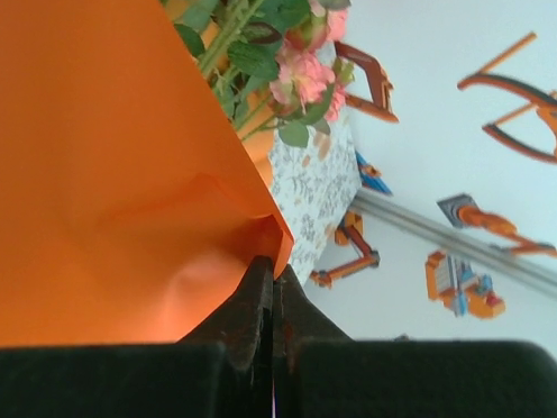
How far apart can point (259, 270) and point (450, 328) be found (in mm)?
834

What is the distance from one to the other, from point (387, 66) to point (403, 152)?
20.1 centimetres

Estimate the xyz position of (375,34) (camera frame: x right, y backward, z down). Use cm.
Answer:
(11.5, -52.4, -20.7)

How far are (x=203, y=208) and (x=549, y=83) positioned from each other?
1.469ft

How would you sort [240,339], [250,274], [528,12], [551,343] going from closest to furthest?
[240,339] < [250,274] < [528,12] < [551,343]

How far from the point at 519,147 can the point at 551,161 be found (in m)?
0.041

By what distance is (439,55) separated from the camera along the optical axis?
50.1 centimetres

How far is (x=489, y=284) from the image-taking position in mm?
860

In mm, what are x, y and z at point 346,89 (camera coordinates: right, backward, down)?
(101, -656, -178)

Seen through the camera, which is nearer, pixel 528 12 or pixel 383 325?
pixel 528 12

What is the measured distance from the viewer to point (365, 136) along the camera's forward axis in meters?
0.753

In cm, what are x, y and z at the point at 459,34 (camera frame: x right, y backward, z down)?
(18.9, -46.1, -18.3)

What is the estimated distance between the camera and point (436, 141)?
65.4cm

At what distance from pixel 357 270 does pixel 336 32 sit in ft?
2.021

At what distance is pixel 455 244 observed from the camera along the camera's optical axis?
35.03 inches

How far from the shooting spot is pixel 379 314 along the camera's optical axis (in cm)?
88.7

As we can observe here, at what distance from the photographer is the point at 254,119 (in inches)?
18.09

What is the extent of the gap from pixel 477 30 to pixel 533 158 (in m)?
0.217

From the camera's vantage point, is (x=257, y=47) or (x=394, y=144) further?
(x=394, y=144)

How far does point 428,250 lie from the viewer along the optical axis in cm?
91.4

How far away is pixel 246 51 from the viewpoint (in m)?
0.302

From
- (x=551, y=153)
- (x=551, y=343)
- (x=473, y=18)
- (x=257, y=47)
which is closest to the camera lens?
(x=257, y=47)

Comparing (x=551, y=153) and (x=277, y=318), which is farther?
(x=551, y=153)
